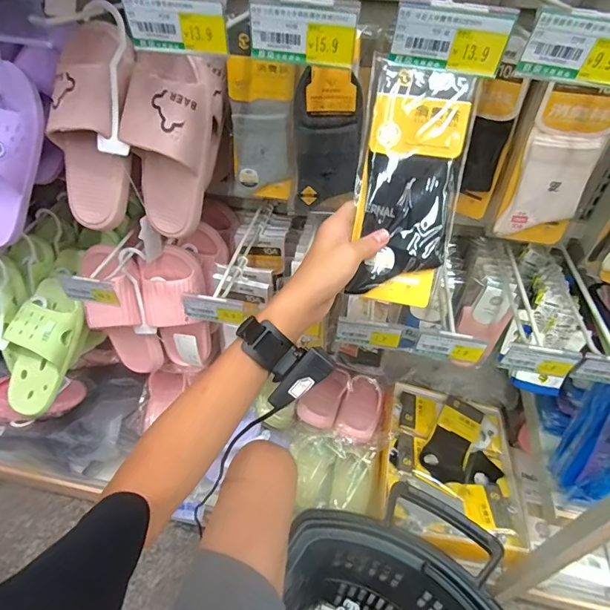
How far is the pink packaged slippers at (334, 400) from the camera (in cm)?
101.4
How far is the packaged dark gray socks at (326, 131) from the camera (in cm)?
55.2
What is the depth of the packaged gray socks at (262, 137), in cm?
61.5
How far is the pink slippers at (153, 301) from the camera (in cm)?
73.6
